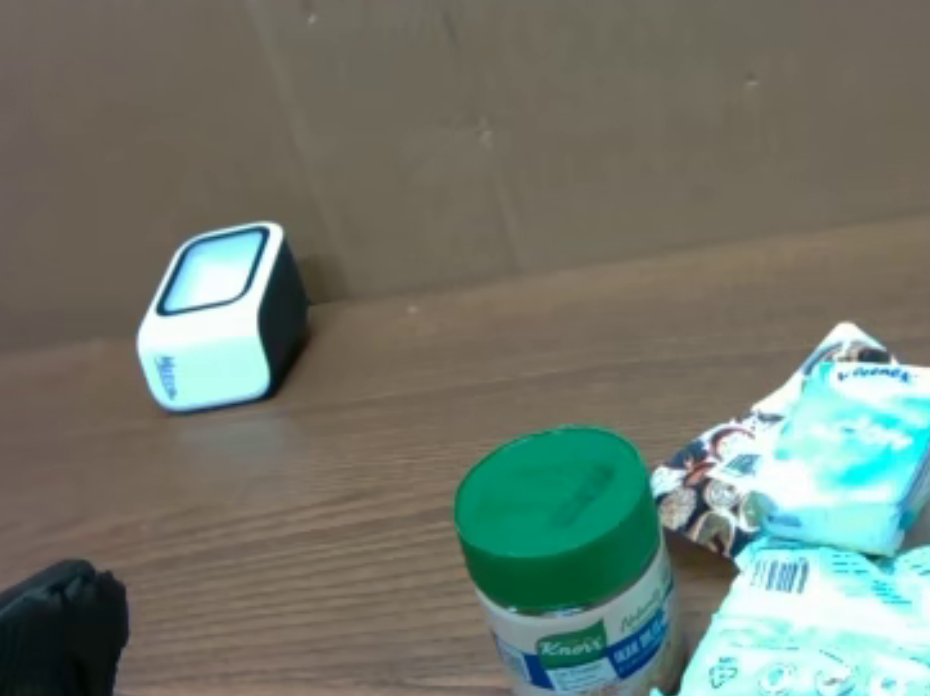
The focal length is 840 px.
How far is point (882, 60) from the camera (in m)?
0.54
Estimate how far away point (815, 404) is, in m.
0.30
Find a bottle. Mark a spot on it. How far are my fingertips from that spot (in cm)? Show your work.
Where the fingertips would meet: at (548, 608), depth ~ 9.5 cm
Bottle: at (553, 507), depth ~ 26.2 cm
Forward = object depth - fingertip depth = 26.2 - 9.5 = 16.7 cm
Right of the fingertips ~ 0.1 cm
Down from the fingertips ~ 2.9 cm
Total distance = sqrt(forward**2 + right**2 + down**2) = sqrt(16.7**2 + 0.1**2 + 2.9**2) = 17.0 cm
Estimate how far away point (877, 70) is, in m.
0.55
